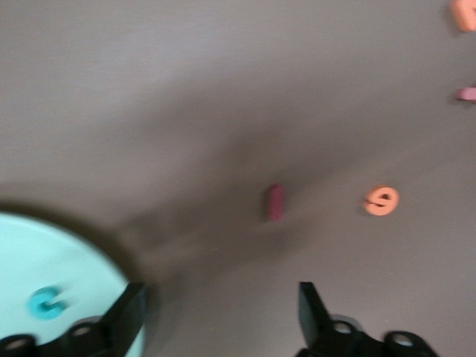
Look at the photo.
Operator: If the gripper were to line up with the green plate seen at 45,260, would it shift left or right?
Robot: left
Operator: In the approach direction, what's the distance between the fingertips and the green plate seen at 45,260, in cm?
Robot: 4
